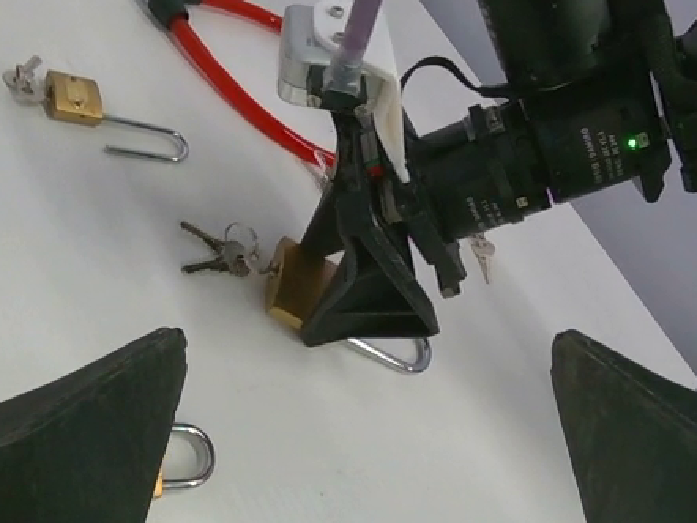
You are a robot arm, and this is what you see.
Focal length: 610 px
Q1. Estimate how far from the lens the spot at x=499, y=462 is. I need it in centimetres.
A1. Estimated at 40.4 centimetres.

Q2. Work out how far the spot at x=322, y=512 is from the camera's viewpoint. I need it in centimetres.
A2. Depth: 30.4 centimetres.

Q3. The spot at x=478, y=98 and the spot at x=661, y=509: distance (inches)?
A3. 29.2 inches or so.

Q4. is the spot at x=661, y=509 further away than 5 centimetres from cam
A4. Yes

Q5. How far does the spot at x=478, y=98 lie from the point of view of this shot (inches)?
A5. Its depth is about 30.8 inches.

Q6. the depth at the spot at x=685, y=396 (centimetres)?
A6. About 10.0 centimetres from the camera.

